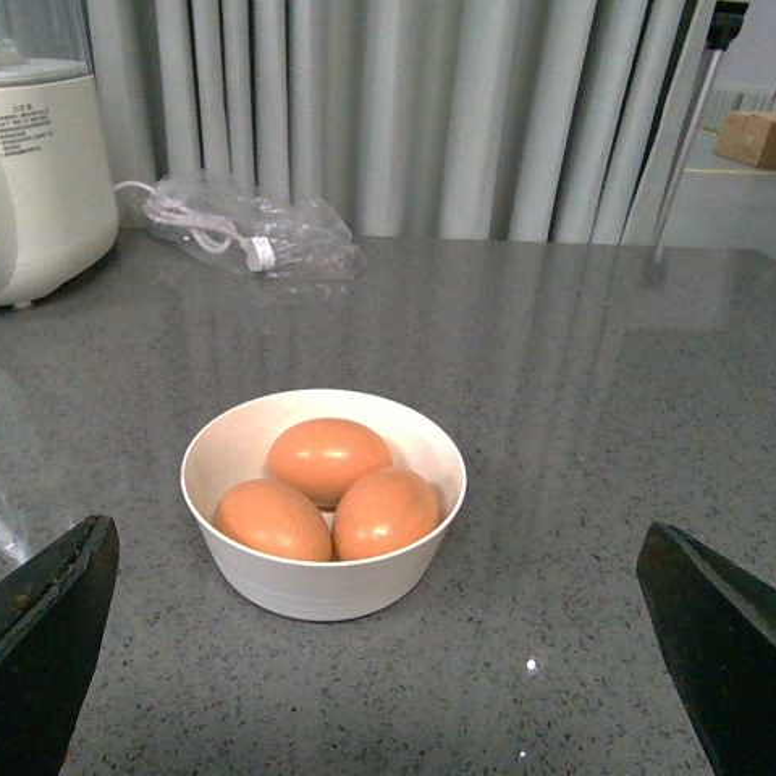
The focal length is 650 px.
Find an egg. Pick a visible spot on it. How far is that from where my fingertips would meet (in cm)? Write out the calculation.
Where the fingertips would meet: at (366, 540), depth ≈ 10.0 cm
Egg: at (388, 510), depth ≈ 25.2 cm
Ahead = object depth - fingertip depth = 25.2 - 10.0 = 15.2 cm
Right of the fingertips ≈ 2.1 cm
Down from the fingertips ≈ 2.2 cm
Distance = √(ahead² + right² + down²) = √(15.2² + 2.1² + 2.2²) = 15.5 cm
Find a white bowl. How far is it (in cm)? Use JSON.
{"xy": [227, 453], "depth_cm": 29.7}
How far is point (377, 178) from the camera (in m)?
0.696
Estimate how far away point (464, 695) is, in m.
0.232
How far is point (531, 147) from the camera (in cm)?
67.2
